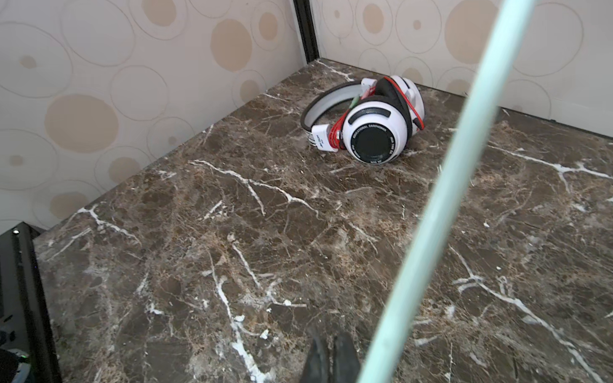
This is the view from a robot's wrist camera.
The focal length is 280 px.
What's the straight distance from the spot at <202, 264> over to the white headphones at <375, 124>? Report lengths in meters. 0.304m
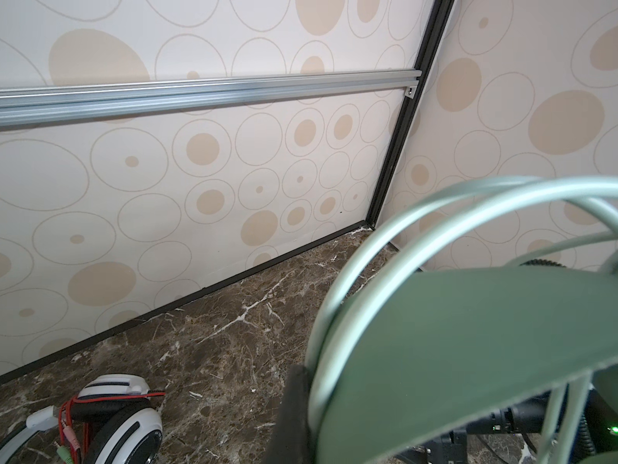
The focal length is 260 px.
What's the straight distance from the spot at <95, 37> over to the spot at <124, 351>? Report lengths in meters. 0.493m
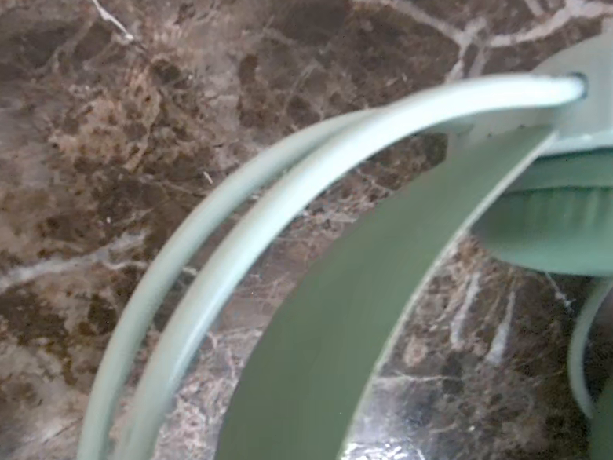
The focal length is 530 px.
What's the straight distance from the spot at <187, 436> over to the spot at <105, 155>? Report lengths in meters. 0.075m
